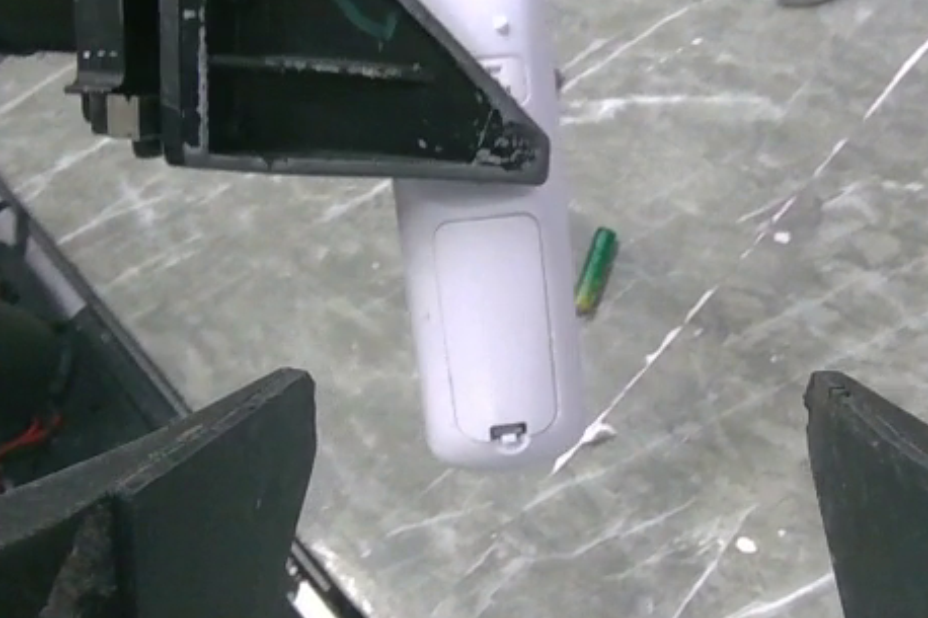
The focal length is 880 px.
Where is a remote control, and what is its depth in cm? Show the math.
Location: (481, 321)
Opposite edges: (398, 211), (567, 194)
Apparent size = √((567 − 398)² + (211 − 194)²) = 170 px
True size ≈ 4.4 cm
Distance = focal length × true size ÷ apparent size = 880 × 4.4 ÷ 170 = 22.8 cm
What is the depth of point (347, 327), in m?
0.451
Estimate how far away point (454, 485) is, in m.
0.402
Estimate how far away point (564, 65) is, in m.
0.490
